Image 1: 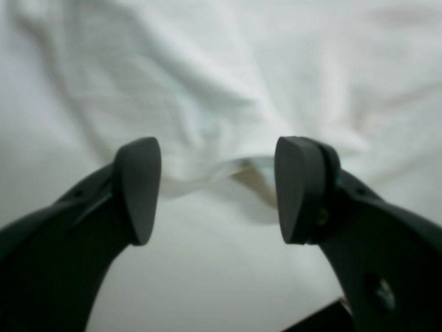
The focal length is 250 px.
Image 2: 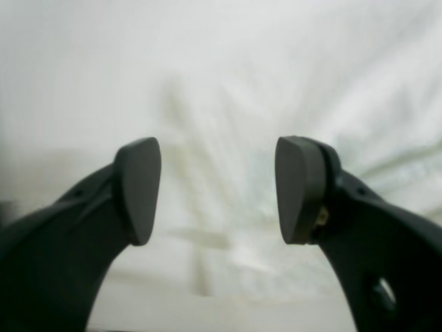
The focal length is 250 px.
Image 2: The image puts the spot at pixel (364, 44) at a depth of 180 millimetres.
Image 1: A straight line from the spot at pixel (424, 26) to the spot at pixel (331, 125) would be 132 millimetres long.
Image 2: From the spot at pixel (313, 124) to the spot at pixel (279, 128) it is 26 millimetres.
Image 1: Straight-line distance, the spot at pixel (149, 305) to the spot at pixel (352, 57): 336 millimetres.
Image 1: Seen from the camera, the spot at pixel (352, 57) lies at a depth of 247 millimetres.
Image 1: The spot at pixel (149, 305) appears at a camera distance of 273 millimetres.
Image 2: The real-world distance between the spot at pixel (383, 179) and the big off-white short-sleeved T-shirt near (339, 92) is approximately 73 millimetres.
